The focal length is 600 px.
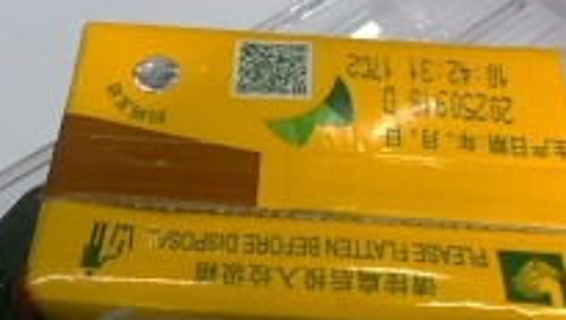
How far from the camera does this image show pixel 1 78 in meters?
0.224

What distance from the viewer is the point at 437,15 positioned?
25.0 centimetres

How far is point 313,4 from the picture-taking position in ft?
0.817

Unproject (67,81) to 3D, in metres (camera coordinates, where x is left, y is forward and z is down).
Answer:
(0.083, 0.226, -0.030)

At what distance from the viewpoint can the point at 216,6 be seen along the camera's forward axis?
0.807 feet

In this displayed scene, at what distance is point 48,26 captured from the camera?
0.237m

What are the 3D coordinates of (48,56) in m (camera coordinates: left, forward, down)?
(0.092, 0.230, -0.040)

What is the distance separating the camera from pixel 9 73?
0.226 metres

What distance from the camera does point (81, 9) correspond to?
241 mm

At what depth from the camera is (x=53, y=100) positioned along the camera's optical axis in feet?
0.725

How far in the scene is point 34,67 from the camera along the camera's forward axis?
0.227 m
